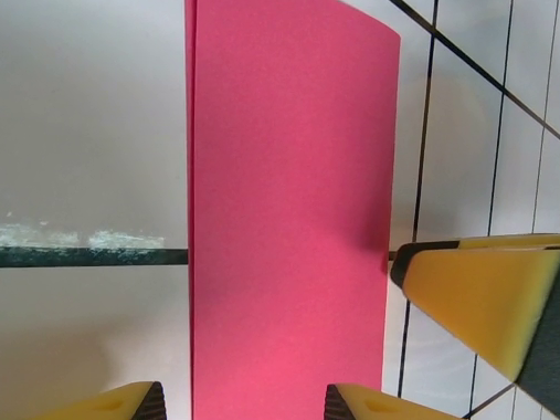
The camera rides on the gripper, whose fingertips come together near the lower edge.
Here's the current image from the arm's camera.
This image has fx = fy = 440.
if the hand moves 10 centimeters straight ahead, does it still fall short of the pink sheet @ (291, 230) no
